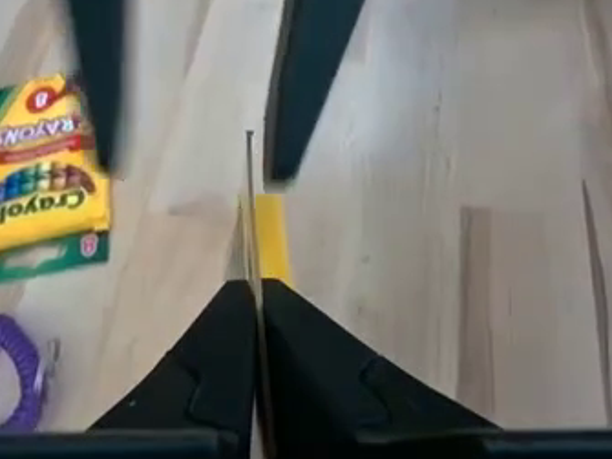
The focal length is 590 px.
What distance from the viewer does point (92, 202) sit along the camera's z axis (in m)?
0.253

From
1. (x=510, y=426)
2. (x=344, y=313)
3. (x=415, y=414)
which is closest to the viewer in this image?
(x=415, y=414)

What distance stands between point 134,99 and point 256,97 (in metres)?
0.064

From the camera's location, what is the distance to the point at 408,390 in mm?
70

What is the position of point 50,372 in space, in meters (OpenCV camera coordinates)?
(-0.101, 0.057, 0.224)

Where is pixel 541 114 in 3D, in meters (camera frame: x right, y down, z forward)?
(0.096, -0.048, 0.264)

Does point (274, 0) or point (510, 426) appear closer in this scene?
point (510, 426)

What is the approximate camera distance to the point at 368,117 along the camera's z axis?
27.3cm

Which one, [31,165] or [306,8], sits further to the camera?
[31,165]

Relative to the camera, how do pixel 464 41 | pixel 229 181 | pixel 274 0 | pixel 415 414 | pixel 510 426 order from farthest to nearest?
pixel 274 0
pixel 464 41
pixel 229 181
pixel 510 426
pixel 415 414

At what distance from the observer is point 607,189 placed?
243 mm

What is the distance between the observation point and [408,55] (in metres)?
0.289

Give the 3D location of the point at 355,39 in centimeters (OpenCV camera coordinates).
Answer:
(2.3, -9.4, 29.8)

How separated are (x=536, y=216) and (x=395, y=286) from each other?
6.0 cm

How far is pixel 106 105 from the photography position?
0.296ft

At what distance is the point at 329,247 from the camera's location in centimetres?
24.2

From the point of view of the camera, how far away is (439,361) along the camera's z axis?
21.5cm

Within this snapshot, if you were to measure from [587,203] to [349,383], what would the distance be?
0.200 m

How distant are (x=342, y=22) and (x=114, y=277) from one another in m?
0.179

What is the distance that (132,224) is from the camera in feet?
0.840

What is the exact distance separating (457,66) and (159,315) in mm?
173

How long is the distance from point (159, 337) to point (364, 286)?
81mm
